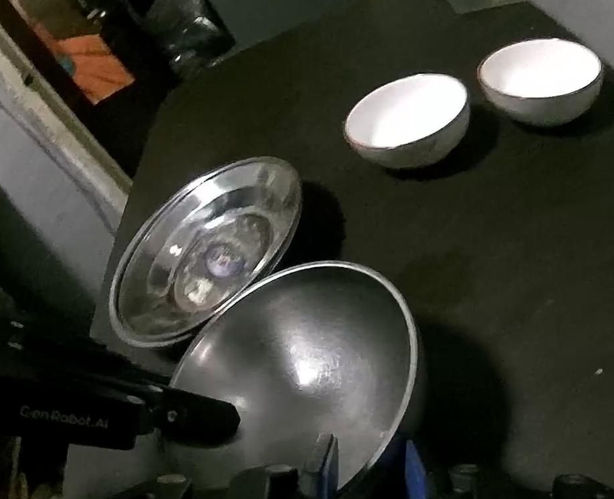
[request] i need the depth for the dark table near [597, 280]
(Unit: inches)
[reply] Approximately 8.6 in.
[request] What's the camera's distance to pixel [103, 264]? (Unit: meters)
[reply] Approximately 1.260 m.
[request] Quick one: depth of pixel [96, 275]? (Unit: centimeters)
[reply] Approximately 128.0 cm.
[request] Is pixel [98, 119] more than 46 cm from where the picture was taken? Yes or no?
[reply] Yes.
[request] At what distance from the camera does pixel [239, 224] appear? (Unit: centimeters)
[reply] Approximately 37.0 cm.
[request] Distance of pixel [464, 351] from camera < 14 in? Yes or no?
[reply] Yes.
